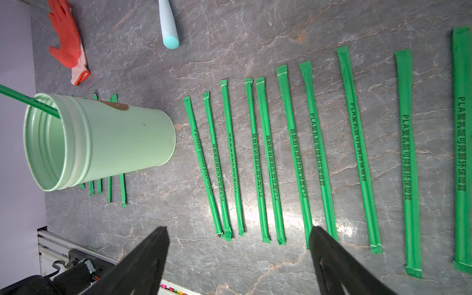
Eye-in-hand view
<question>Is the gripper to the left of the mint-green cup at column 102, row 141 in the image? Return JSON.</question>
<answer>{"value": false}</answer>
